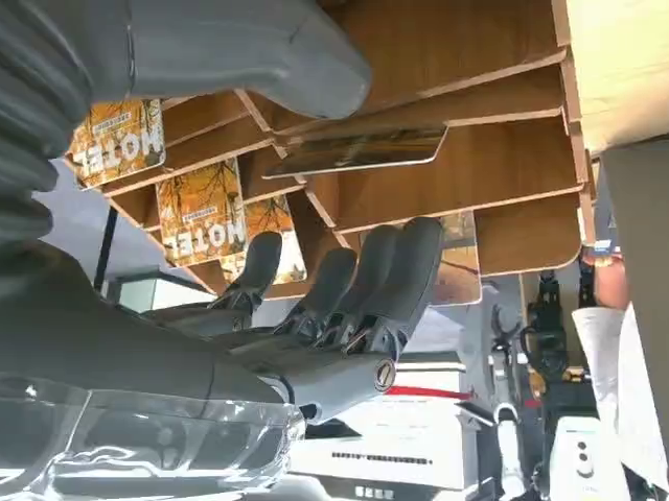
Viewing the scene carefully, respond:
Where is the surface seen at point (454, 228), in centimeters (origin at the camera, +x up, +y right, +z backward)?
(1.0, 5.1, -19.1)

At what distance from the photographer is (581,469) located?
5.531 ft

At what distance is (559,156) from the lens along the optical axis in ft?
0.528

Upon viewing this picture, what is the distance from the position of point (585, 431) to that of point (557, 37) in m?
2.013

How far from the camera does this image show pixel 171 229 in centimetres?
22.3

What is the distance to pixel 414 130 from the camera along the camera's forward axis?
0.149 m

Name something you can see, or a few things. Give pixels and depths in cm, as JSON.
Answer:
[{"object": "hotel cards", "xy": [201, 209], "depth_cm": 21.3}]

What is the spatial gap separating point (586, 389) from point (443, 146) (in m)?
2.042

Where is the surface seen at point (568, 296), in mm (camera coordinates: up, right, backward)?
(-224, 1126, -2113)

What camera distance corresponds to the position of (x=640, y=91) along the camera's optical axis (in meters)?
0.267

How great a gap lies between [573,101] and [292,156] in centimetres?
9.3

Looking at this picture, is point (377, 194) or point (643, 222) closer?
point (377, 194)

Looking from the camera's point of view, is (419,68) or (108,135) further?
(108,135)

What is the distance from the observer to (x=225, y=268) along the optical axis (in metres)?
0.256

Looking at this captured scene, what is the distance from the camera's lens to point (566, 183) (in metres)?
0.156

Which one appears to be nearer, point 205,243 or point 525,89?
point 525,89

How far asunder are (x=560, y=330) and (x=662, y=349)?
1945 millimetres

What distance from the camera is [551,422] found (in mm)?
1841
